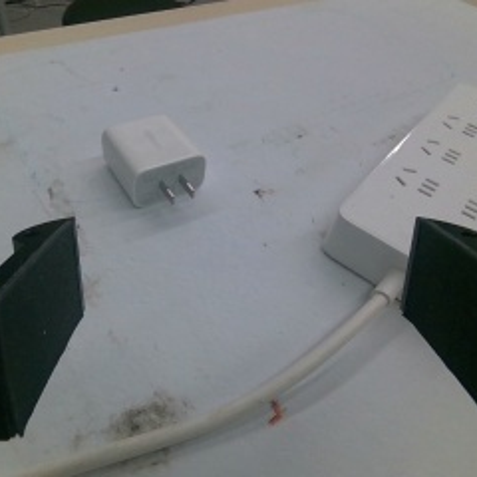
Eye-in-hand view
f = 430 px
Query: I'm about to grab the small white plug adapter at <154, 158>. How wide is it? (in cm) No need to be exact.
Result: around 5cm
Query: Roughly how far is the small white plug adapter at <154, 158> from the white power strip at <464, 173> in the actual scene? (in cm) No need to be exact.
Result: around 19cm
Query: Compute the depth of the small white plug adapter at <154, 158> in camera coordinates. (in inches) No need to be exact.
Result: around 10in
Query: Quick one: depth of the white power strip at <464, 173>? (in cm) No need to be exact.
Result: around 26cm
